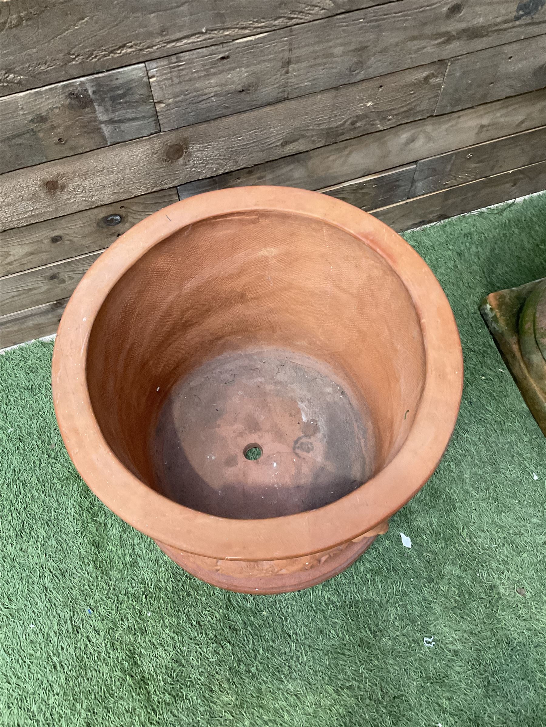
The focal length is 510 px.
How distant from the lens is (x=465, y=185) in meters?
1.66

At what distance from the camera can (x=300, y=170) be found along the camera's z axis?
140cm

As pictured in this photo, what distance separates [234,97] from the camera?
3.73ft

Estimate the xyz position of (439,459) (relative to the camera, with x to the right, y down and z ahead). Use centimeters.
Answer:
(25, 14, 77)

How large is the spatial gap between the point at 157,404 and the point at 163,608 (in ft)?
1.60

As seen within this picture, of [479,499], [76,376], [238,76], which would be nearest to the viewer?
[76,376]

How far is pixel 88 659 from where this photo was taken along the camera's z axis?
1.17 meters

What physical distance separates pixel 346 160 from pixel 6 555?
4.47 feet

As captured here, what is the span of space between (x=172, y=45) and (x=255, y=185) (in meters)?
0.40

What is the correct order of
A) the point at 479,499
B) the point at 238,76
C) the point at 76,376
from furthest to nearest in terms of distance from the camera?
the point at 479,499
the point at 238,76
the point at 76,376

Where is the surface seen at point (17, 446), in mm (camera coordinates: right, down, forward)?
(-704, 227, 1408)

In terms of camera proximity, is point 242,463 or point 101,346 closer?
point 101,346

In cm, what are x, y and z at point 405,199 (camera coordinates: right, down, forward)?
(42, -52, 163)

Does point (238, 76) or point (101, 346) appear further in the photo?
point (238, 76)

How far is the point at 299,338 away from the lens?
128cm

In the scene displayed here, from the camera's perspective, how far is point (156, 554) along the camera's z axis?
1.28 metres

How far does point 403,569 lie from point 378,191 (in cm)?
107

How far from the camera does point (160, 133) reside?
45.7 inches

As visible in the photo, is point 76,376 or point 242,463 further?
point 242,463

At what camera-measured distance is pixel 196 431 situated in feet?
4.02

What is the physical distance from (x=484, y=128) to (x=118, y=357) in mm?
1232

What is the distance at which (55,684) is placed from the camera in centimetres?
115

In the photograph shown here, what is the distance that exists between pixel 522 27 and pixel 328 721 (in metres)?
1.66
